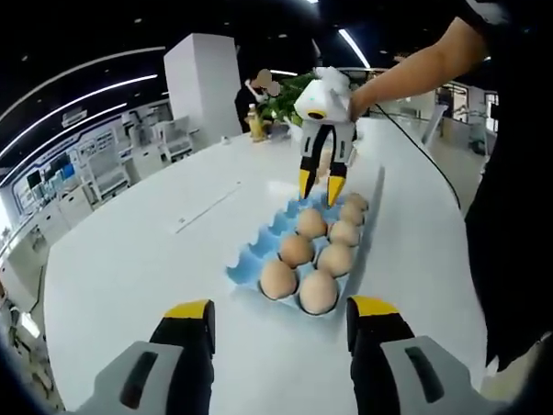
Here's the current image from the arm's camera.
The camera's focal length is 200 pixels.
Q: the depth at the spot at pixel [337, 87]? No need to be exact. Reply in plain English.
A: Approximately 210 mm.
Q: Which of the spot at pixel [140, 215] and the spot at pixel [271, 353] is the camera farther from? Reply in plain English.
A: Probably the spot at pixel [140, 215].
Q: Which is the closer of the two, the spot at pixel [312, 44] or the spot at pixel [198, 290]? Reply in plain English.
A: Closer: the spot at pixel [198, 290]
Q: The spot at pixel [140, 215] is how far from the spot at pixel [204, 122]? No need to be exact. Reply in plain English.
A: Roughly 2879 mm.
